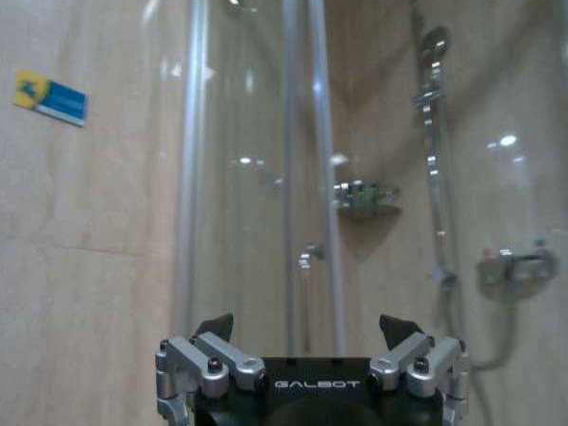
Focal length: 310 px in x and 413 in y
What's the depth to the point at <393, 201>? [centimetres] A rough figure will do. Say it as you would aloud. one hundred thirty-one centimetres
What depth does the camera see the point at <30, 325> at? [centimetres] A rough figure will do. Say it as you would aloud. fifty-nine centimetres
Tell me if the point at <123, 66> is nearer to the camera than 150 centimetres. yes
